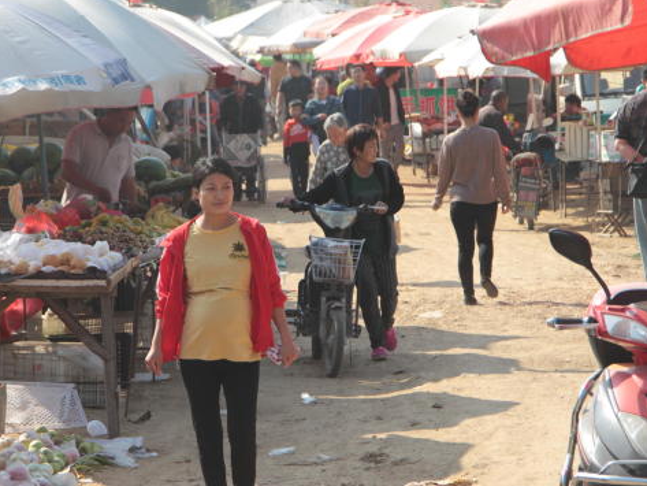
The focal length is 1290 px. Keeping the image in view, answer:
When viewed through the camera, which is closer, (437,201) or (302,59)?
(437,201)

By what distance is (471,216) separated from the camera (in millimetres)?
12120

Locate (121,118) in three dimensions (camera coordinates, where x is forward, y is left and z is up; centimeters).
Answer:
(1067, 168, 103)

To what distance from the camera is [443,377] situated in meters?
9.61

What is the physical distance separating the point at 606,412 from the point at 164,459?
3.71 m

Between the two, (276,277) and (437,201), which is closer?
(276,277)

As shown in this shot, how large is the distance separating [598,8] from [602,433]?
2286 millimetres

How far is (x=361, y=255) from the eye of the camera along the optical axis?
33.2 ft

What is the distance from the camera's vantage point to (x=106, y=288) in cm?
775

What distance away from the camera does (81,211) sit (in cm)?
984

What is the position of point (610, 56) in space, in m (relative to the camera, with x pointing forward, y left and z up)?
(8.78, -1.93, 1.25)

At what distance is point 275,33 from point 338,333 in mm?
26594

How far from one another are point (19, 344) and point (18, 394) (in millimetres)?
950

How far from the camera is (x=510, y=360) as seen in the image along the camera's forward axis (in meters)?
10.0

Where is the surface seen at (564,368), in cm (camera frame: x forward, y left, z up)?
(951, -176, -92)

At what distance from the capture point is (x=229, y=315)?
230 inches

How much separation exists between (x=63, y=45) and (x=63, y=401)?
232 cm

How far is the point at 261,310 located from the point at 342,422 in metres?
2.76

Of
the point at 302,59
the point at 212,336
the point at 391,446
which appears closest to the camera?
the point at 212,336

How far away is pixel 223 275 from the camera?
5856 millimetres

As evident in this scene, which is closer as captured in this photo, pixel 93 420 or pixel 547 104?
pixel 93 420

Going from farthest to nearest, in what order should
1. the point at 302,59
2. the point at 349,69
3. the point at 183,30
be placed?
1. the point at 302,59
2. the point at 349,69
3. the point at 183,30

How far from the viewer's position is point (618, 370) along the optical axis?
187 inches
